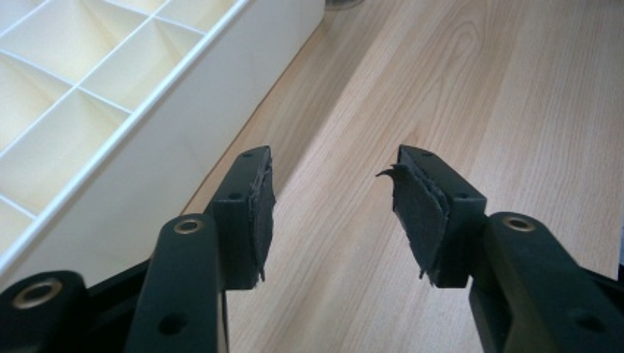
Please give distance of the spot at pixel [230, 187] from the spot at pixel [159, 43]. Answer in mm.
~147 mm
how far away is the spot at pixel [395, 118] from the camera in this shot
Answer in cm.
~20.6 cm
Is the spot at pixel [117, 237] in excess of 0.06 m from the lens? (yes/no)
yes
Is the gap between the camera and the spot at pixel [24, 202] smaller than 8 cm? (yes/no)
no
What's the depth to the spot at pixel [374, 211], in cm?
~17.8 cm
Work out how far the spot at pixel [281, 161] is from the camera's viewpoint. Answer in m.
~0.192 m
